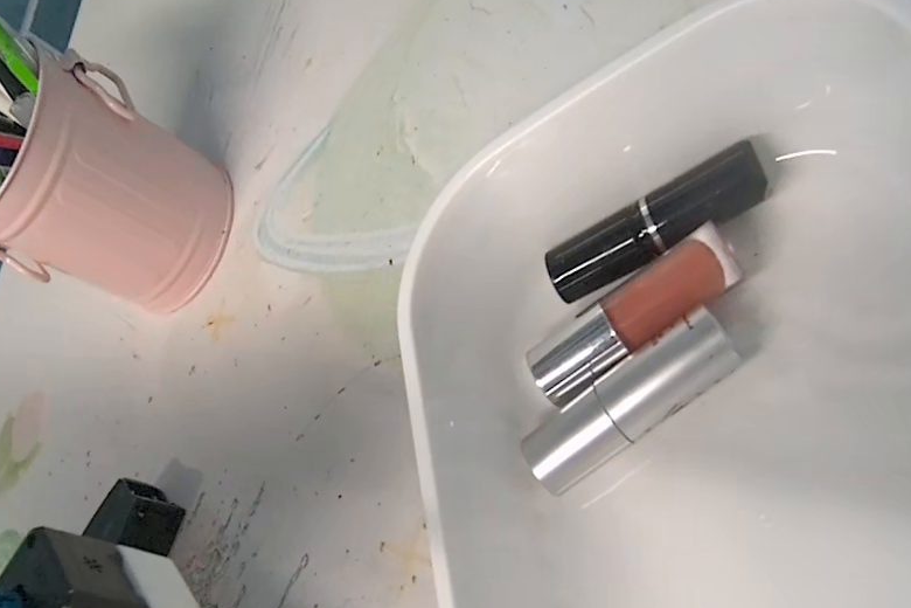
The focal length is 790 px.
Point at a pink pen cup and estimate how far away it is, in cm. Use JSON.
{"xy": [109, 204], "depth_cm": 39.8}
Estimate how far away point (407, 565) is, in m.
0.32
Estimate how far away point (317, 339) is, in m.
0.39
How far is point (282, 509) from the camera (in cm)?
37.4
